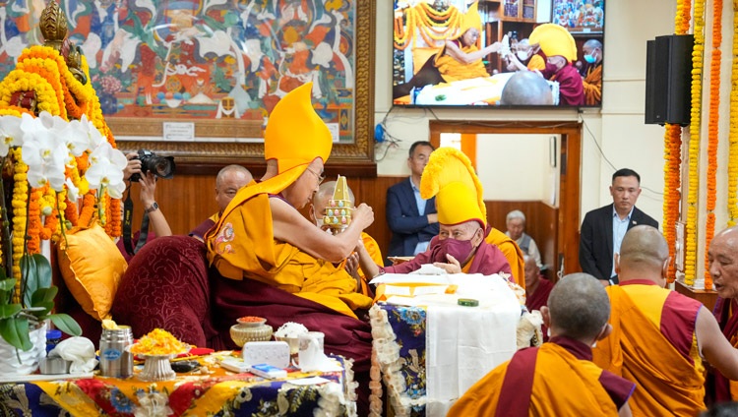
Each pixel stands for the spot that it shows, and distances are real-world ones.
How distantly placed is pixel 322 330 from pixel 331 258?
34 centimetres

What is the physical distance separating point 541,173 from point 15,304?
853cm

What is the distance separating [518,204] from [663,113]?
5.50 metres

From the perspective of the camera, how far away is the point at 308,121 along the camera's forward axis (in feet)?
14.3

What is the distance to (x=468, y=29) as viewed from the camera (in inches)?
321

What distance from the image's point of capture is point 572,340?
113 inches

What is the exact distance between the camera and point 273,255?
13.2 feet

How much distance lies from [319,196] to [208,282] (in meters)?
1.39

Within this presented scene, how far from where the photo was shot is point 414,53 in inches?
321

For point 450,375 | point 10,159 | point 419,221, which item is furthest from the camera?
point 419,221

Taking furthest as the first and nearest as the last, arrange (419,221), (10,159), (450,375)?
(419,221) > (450,375) > (10,159)

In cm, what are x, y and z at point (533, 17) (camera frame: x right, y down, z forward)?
(143, -166, 813)

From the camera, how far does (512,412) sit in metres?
2.78

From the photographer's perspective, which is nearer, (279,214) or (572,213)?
(279,214)

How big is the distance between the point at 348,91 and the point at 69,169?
4.97 metres

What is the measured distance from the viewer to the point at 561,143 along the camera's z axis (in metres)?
8.80

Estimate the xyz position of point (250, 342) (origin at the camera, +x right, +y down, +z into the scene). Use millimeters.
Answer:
(-415, 470, 3283)

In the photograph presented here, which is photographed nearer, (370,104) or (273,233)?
(273,233)

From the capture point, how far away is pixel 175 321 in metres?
3.87

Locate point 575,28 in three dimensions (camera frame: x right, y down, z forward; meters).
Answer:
(1.79, -1.57, 8.14)

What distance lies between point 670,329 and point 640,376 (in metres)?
0.21

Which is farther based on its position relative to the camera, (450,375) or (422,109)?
(422,109)

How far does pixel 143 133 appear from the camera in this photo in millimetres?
8133
